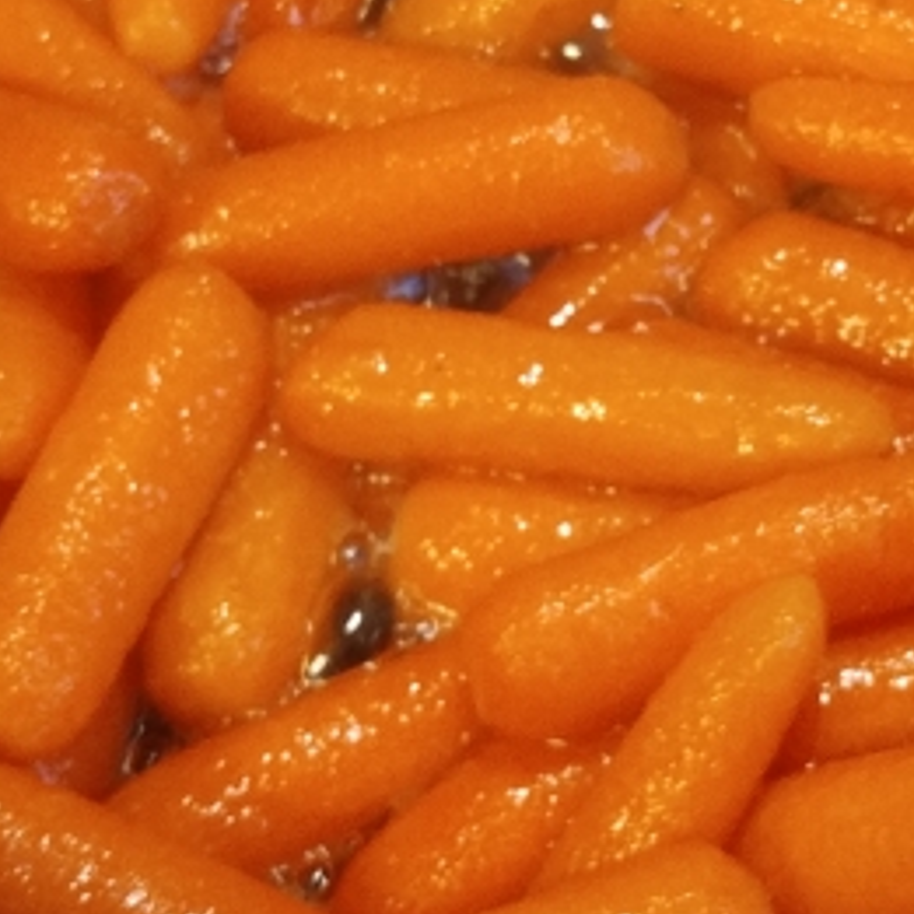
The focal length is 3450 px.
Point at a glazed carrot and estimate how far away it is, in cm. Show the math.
Pixel: (565, 400)
Edge pixels: (285, 379), (887, 428)
Size in pixels = sqrt((887 - 285)**2 + (428 - 379)**2) = 604 px
Actual size ~ 6.0 cm
Depth = focal length * actual size / size in pixels = 3450 * 6.0 / 604 = 34.3 cm
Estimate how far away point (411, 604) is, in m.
0.349
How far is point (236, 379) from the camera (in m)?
0.348
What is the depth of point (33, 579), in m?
0.337
